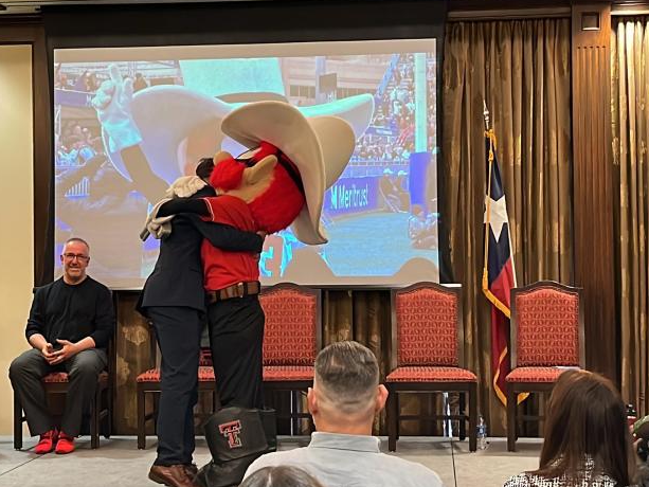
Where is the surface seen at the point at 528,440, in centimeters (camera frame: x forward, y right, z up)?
(693, 127, -123)

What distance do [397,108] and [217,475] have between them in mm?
3071

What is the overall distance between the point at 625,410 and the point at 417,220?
14.9 feet

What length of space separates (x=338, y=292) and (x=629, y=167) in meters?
2.00

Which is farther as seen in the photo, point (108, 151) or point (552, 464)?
point (108, 151)

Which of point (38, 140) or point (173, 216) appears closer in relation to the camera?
point (173, 216)

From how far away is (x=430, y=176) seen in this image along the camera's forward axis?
700 cm

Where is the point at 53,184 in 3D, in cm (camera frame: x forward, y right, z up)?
(725, -178, 39)

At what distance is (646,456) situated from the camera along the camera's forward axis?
288 cm

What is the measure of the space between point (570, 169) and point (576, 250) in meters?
0.52

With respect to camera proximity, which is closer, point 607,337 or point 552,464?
point 552,464

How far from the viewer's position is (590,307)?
274 inches

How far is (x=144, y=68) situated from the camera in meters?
7.21

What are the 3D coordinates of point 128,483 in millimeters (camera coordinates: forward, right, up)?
(5444, -964, -1180)

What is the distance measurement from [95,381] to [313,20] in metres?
2.66

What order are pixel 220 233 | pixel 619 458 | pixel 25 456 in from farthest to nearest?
pixel 25 456 → pixel 220 233 → pixel 619 458

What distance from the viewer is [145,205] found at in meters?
7.18

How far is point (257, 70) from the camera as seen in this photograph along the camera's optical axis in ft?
23.5

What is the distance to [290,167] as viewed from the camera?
16.4ft

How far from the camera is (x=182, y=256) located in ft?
15.8

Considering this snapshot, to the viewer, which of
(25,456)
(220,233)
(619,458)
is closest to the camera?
(619,458)

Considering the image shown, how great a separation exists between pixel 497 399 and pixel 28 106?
366 cm

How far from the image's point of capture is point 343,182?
23.1ft
